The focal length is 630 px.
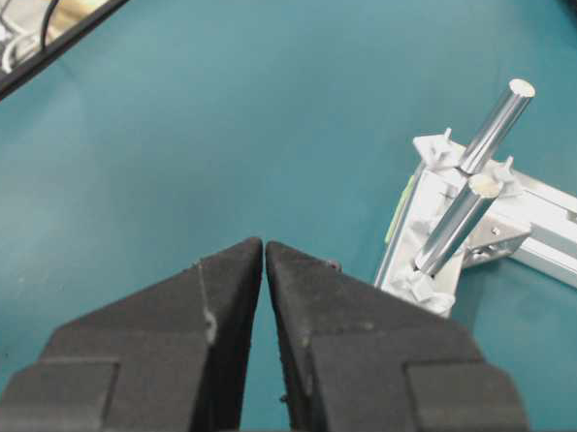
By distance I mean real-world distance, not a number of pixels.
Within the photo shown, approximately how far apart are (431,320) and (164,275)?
0.190m

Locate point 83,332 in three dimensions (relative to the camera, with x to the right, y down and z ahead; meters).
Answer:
(-0.027, 0.015, 0.081)

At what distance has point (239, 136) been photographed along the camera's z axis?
331 mm

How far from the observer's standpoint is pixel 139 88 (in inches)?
13.24

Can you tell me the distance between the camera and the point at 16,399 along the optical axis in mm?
69

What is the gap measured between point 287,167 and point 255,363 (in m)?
0.114

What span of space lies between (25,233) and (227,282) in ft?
0.600

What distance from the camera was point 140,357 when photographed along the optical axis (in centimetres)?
7.7

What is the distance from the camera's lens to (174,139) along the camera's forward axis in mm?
317

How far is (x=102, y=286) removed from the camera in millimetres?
254

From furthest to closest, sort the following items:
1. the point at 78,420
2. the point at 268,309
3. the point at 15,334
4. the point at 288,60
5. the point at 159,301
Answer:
the point at 288,60 > the point at 268,309 > the point at 15,334 > the point at 159,301 > the point at 78,420

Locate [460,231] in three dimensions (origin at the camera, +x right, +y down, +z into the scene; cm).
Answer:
(6.4, 0.6, 23.6)

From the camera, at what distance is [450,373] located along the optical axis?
7.5 cm

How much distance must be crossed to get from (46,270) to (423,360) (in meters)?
0.209

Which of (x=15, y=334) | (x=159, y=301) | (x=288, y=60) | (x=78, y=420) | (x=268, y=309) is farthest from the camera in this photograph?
(x=288, y=60)

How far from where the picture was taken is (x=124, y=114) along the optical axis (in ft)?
1.052

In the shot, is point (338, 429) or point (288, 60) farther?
point (288, 60)

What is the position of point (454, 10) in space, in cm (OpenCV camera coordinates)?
(12.4, -15.4, 47.6)

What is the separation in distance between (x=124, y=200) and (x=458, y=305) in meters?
0.160

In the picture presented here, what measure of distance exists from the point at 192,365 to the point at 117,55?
307 millimetres

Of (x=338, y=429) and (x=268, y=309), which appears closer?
(x=338, y=429)

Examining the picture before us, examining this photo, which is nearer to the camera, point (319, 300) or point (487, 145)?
point (319, 300)

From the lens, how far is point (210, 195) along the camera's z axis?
30.0 cm
